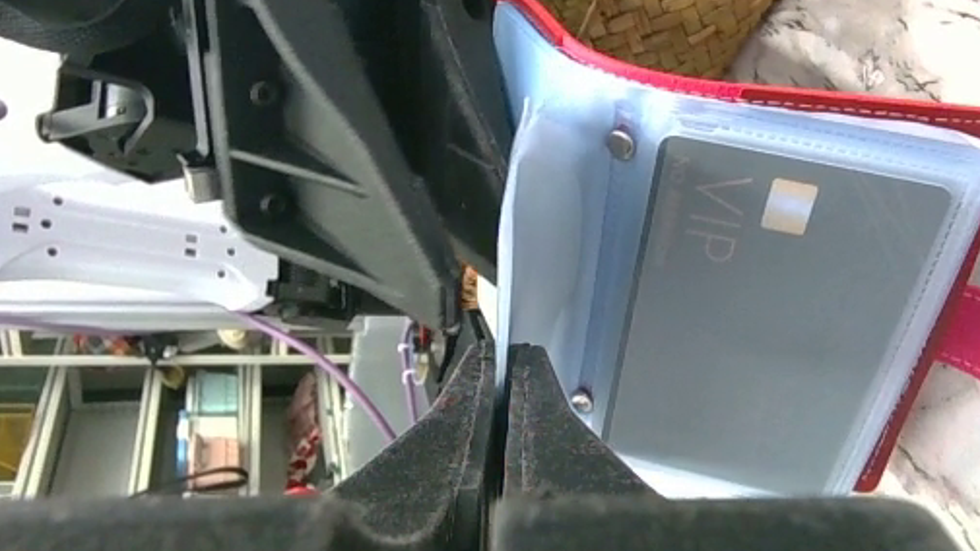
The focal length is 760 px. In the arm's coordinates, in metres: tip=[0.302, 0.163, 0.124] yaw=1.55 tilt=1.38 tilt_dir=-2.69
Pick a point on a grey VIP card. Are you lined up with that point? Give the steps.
Grey VIP card: at (773, 315)
Going straight down, the gripper lands at: (656, 361)
Gap right in the picture ≈ 0.024 m
Gap up in the picture ≈ 0.007 m
Picture right, in the arm's axes = (cos(yaw), sin(yaw)) = (cos(1.55), sin(1.55)) = (0.021, 1.000)
Picture up, in the arm's axes = (-sin(yaw), cos(yaw)) = (-1.000, 0.021)
Move = gap right * picture right + gap up * picture up = 0.024 * (0.021, 1.000) + 0.007 * (-1.000, 0.021) = (-0.006, 0.024) m
Goal = tip + move = (0.302, 0.163) + (-0.006, 0.024) = (0.296, 0.187) m
Distance to move = sqrt((-0.006)^2 + 0.024^2) = 0.025 m
Lined up (within 0.02 m)? 0.025 >= 0.02, so no
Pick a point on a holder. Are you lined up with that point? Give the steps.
Holder: at (967, 138)
Going straight down, the gripper lands at: (656, 361)
Gap right in the picture ≈ 0.051 m
Gap up in the picture ≈ 0.037 m
Picture right, in the arm's axes = (cos(yaw), sin(yaw)) = (cos(1.55), sin(1.55)) = (0.021, 1.000)
Picture up, in the arm's axes = (-sin(yaw), cos(yaw)) = (-1.000, 0.021)
Move = gap right * picture right + gap up * picture up = 0.051 * (0.021, 1.000) + 0.037 * (-1.000, 0.021) = (-0.036, 0.052) m
Goal = tip + move = (0.302, 0.163) + (-0.036, 0.052) = (0.266, 0.215) m
Distance to move = sqrt((-0.036)^2 + 0.052^2) = 0.063 m
Lined up (within 0.02 m)? 0.063 >= 0.02, so no
